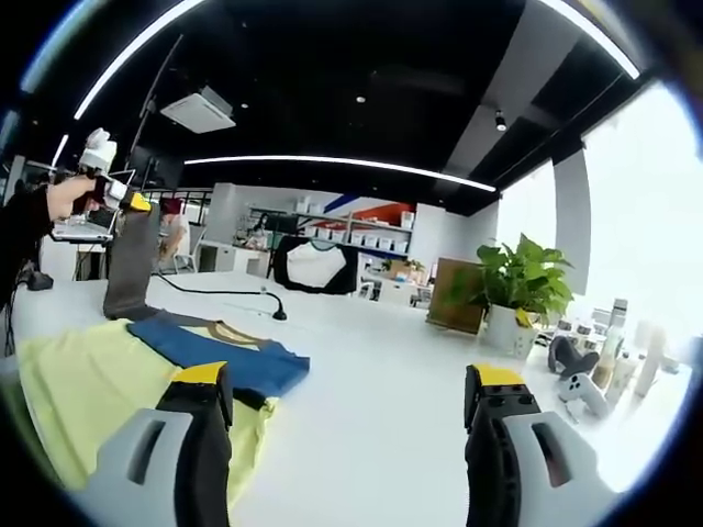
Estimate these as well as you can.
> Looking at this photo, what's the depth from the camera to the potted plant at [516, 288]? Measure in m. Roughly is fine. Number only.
0.5
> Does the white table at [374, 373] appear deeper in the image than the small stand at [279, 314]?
No.
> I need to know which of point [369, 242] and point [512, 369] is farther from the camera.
point [369, 242]
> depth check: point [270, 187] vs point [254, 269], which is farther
point [270, 187]
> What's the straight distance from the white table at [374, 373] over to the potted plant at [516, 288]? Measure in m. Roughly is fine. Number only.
0.5
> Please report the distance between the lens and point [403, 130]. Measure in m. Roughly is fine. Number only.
3.0
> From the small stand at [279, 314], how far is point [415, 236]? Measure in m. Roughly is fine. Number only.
4.9
